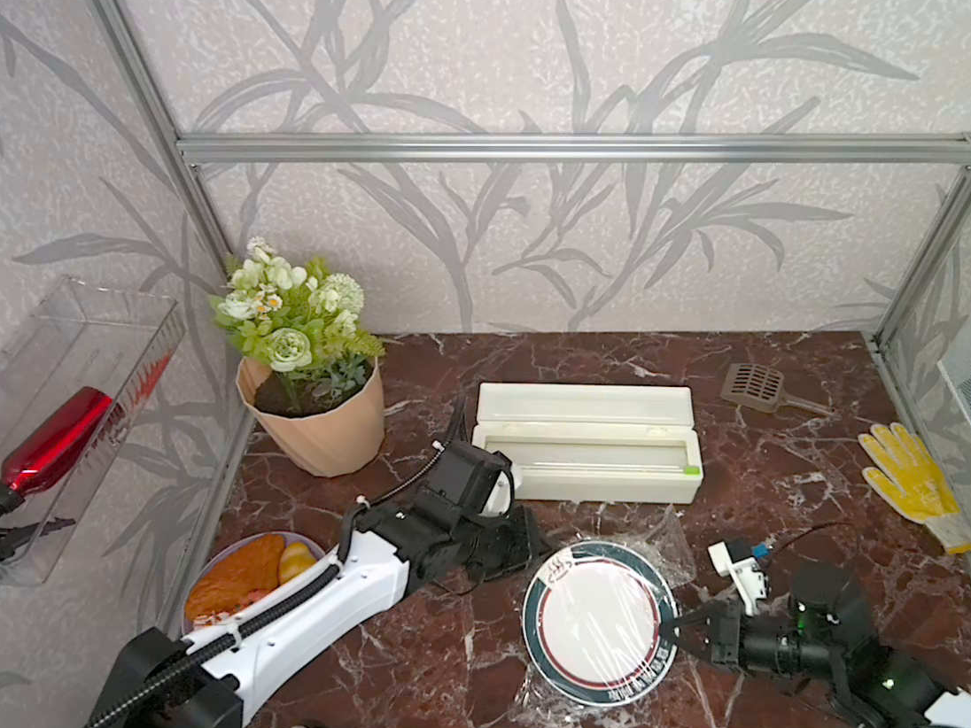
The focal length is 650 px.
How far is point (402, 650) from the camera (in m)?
0.865
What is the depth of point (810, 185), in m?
1.042
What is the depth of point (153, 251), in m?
0.946
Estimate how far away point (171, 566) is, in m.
0.982
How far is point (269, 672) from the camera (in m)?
0.459
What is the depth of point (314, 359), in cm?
85.1
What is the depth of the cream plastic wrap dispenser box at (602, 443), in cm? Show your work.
True size ~ 30.8 cm
Edges: (500, 443), (703, 443)
Size in the image = 703 - 500 = 203 px
Distance = focal length * true size / size in the image = 650 * 30.8 / 203 = 98.6 cm
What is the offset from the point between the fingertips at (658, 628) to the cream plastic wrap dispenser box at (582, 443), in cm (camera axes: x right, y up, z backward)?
-7.6, 19.8, -21.8
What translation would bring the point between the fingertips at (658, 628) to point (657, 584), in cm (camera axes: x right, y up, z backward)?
0.1, 4.8, -1.1
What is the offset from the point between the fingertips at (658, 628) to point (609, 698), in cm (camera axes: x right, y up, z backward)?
-6.1, -6.2, 4.0
